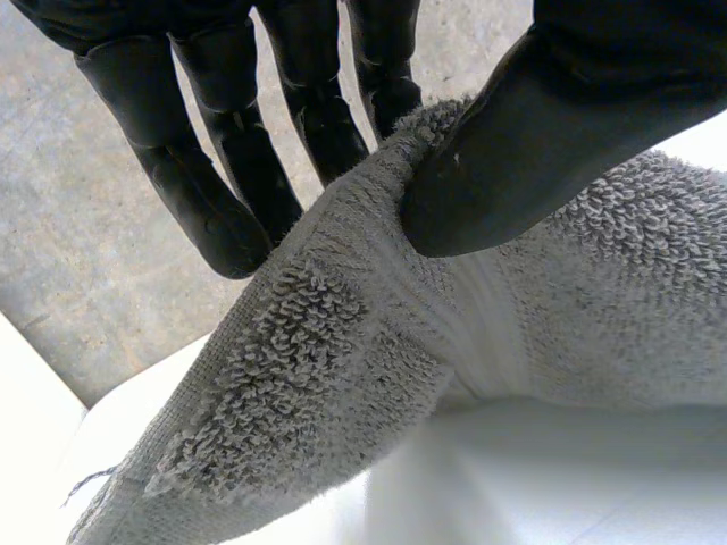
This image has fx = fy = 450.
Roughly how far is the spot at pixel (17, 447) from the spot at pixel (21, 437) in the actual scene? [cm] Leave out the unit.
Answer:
1.4
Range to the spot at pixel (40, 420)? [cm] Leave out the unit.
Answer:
52.5
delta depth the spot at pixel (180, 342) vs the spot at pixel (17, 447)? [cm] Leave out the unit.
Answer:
18.7
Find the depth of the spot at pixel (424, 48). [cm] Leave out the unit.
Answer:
66.3
